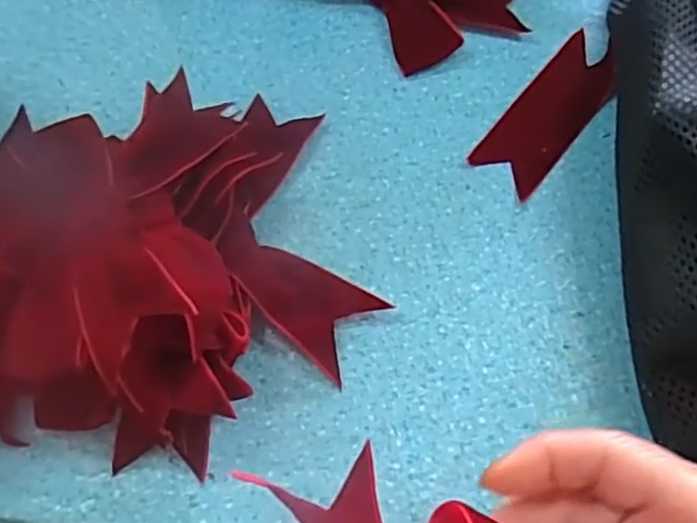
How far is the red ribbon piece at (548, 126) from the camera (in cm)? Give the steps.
Opposite edges: (582, 29), (470, 165)
Physical size ≈ 9.5 cm
Size in the image = √((582 − 470)² + (165 − 29)²) = 176 px
Focal length ≈ 680 px
Depth = focal length × physical size ÷ size in the image = 680 × 9.5 ÷ 176 = 36.7 cm
